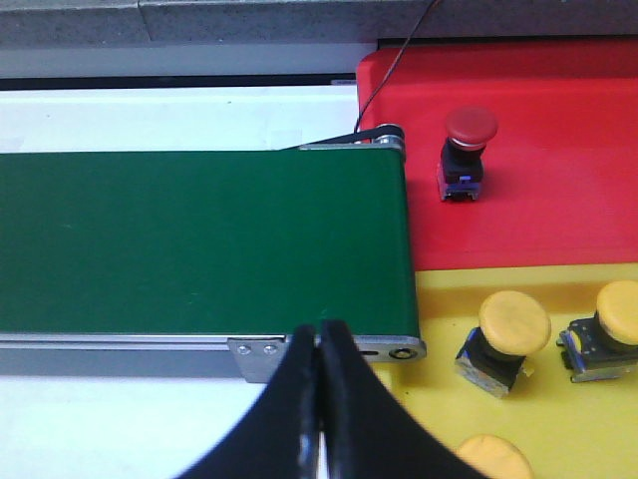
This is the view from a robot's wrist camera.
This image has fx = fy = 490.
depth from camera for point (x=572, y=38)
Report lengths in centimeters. Approximately 46.7cm.
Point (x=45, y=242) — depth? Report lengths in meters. Roughly 0.328m from the viewpoint.
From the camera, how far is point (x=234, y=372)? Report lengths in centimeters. 33.9cm from the camera.
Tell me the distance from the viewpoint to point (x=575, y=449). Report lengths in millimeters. Its depth is about 297mm.
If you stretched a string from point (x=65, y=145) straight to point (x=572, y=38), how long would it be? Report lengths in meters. Roughly 0.499m.
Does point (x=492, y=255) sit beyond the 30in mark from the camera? no
